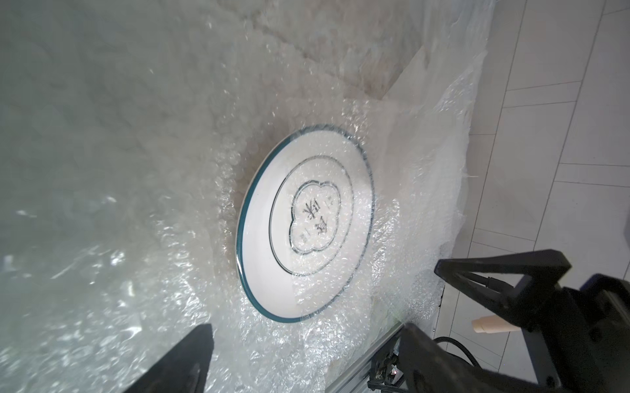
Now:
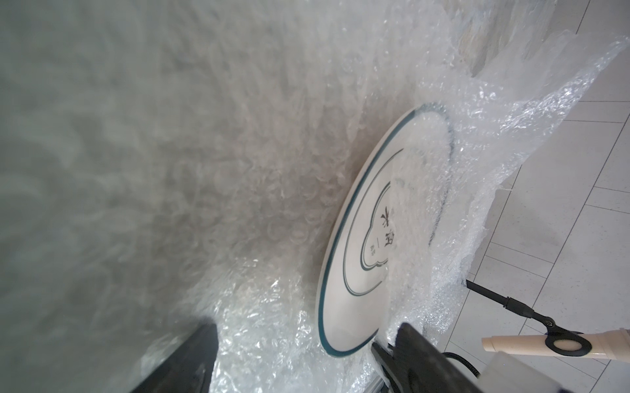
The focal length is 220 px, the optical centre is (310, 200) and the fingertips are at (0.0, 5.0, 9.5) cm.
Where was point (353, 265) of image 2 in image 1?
[284, 251]
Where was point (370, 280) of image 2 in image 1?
[311, 263]
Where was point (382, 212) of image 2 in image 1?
[303, 207]
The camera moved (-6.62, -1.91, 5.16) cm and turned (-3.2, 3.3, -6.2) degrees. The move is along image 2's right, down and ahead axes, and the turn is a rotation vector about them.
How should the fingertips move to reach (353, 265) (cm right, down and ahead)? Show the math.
Same point in image 1: (284, 251)
Lens distortion: small
With the camera's turn undone = (284, 251) rotated by (3.2, -3.3, 6.2) degrees = (267, 235)
Shift in x = 267 − 353 = -86 px
Pixels from centre = 267 − 310 = -43 px
Depth = (focal length × move right − pixels from centre × move ahead) ÷ shift = (220 × (-6.62) − (-43) × 5.16) ÷ (-86) = (-1456.4 − (-221.88)) ÷ (-86) = -1234.52 ÷ (-86) = 14.4 cm
Right of the camera ≈ 2.8 cm
Down from the camera ≈ 4.0 cm
From the fingertips = (right, down, depth) − fingertips = (2.8, 4.0, 14.4) − (0.0, 5.0, 9.5) = (2.8, -1.0, 4.9) cm
Would closing now pinch that exact spot? no
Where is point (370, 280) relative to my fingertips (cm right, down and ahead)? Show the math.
Same point in image 1: (311, 263)
Lens distortion: small
With the camera's turn undone = (311, 263) rotated by (3.2, -3.3, 6.2) degrees = (292, 249)
Shift in x = 292 − 370 = -78 px
Pixels from centre = 292 − 310 = -18 px
Depth = (focal length × move right − pixels from centre × move ahead) ÷ shift = (220 × (-6.62) − (-18) × 5.16) ÷ (-78) = (-1456.4 − (-92.88)) ÷ (-78) = -1363.52 ÷ (-78) = 17.5 cm
Right of the camera ≈ 4.9 cm
Down from the camera ≈ 6.0 cm
From the fingertips = (right, down, depth) − fingertips = (4.9, 6.0, 17.5) − (0.0, 5.0, 9.5) = (4.9, 1.0, 8.0) cm
Would closing now pinch that exact spot? no
